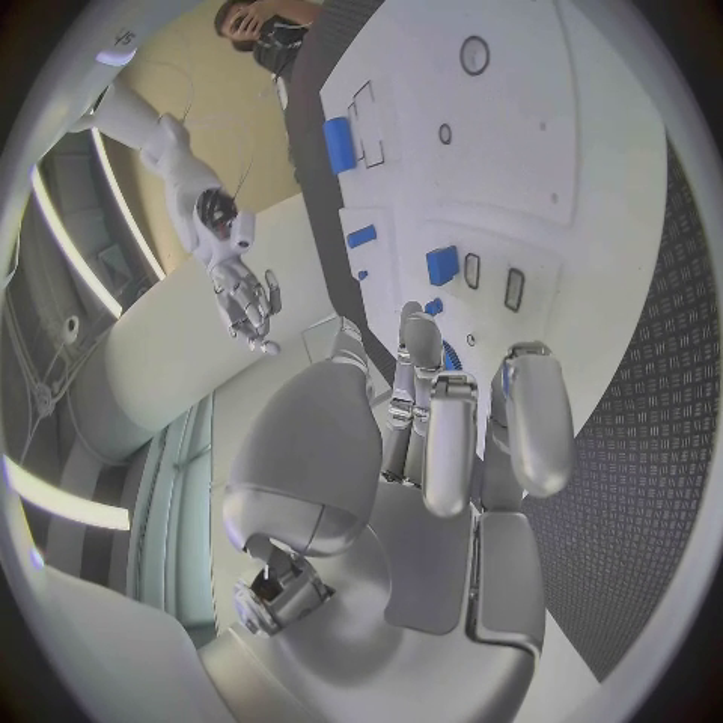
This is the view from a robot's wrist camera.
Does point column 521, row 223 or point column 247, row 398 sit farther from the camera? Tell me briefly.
That's point column 247, row 398.

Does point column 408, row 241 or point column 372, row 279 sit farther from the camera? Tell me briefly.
That's point column 372, row 279.

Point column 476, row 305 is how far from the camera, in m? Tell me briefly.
Approximately 0.145 m.

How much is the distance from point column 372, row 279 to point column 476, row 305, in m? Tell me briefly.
0.181 m or so.

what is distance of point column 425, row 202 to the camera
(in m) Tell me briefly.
Roughly 0.153 m from the viewpoint.

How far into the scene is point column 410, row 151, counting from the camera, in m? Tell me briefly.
Depth: 0.142 m.

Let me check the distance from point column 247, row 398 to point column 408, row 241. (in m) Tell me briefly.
The distance is about 1.280 m.

